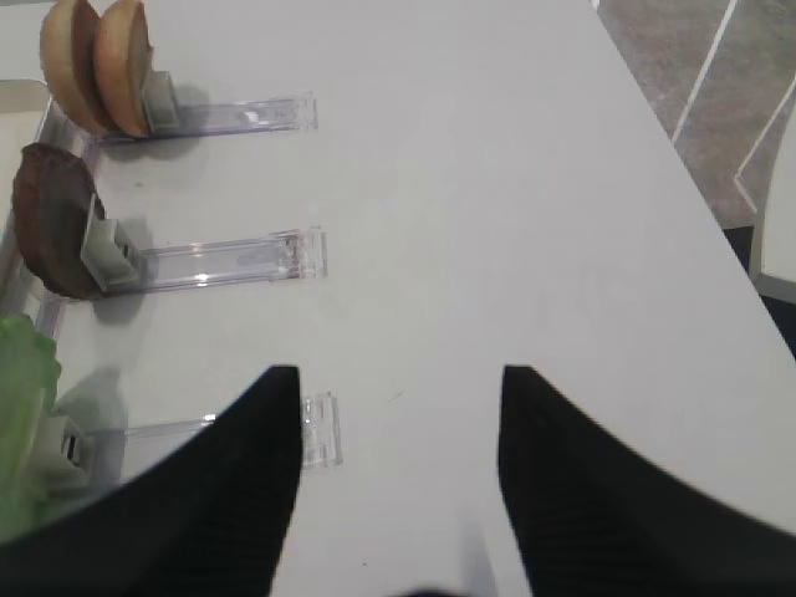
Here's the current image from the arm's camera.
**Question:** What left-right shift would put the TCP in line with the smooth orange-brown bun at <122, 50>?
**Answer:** I'd say 18.2 cm to the left.

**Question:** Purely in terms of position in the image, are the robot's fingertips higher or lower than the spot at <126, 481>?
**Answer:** In the image, the robot's fingertips appear higher than the spot at <126, 481>.

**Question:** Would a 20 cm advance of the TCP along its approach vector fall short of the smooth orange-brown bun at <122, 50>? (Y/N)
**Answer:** Y

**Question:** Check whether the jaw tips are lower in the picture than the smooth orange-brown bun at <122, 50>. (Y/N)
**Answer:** Y.

